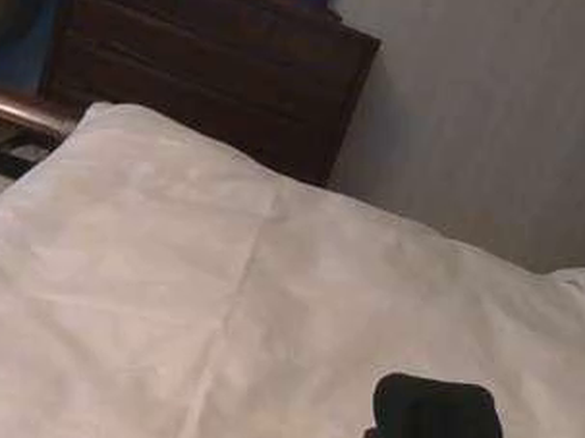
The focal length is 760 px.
Behind the spot at (371, 298), at a greater camera distance, sits the spot at (439, 62), by 2.34 metres.
From where the picture was taken, the spot at (199, 37) is about 2.88 metres away.
The z-distance from the camera to the spot at (539, 130) is 3.43 metres.
